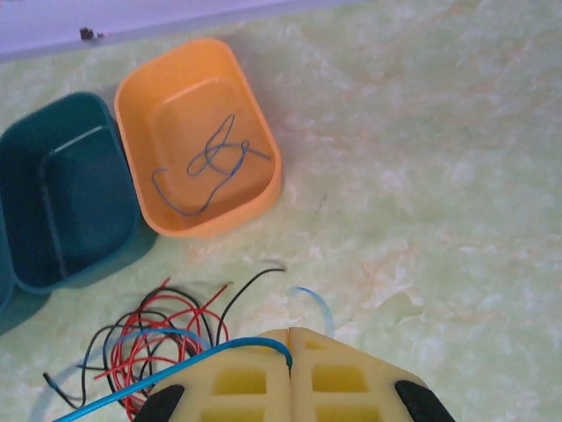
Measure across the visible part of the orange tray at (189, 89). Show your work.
Physical size ~ 16.4 cm
Edge pixels: (131, 172), (261, 111)
Apparent size = sqrt((261 - 131)**2 + (172 - 111)**2) = 144 px
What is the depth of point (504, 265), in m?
0.348
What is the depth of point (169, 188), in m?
0.442
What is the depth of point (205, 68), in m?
0.463
